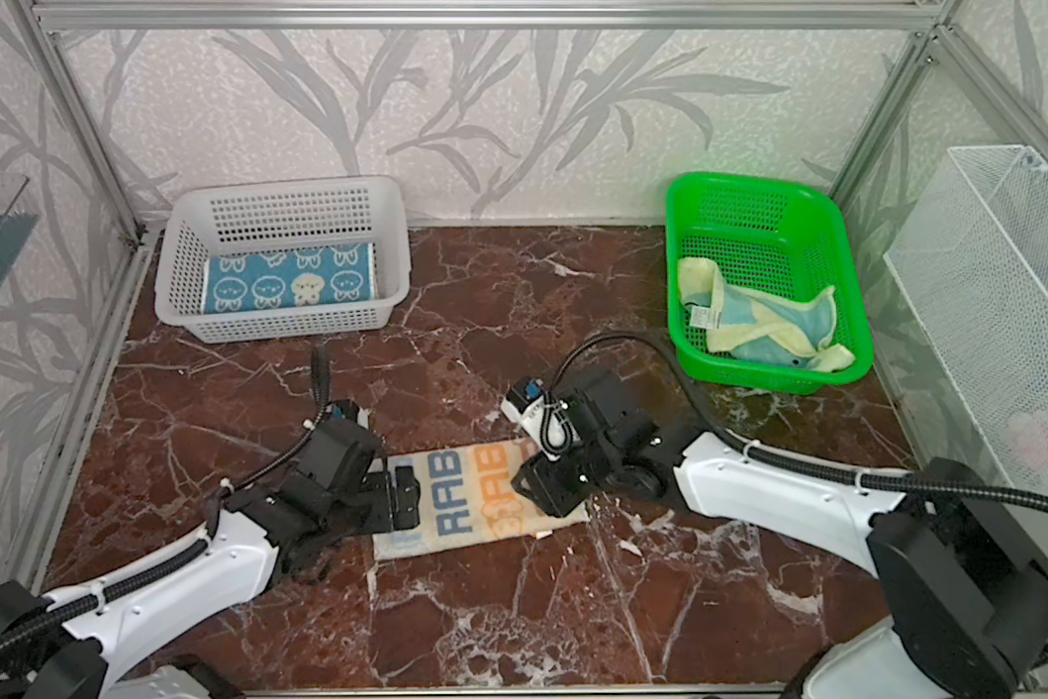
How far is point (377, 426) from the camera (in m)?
0.999
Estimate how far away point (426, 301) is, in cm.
114.4
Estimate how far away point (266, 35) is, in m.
1.015
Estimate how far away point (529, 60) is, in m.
1.055
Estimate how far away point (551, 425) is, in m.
0.796
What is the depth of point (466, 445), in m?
0.973
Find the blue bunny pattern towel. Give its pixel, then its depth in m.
(309, 275), 1.146 m
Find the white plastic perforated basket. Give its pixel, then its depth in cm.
(329, 255), 117.1 cm
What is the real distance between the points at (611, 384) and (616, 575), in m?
0.297
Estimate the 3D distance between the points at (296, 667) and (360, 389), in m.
0.362
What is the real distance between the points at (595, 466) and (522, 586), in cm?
21.7
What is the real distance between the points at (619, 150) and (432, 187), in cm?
31.1
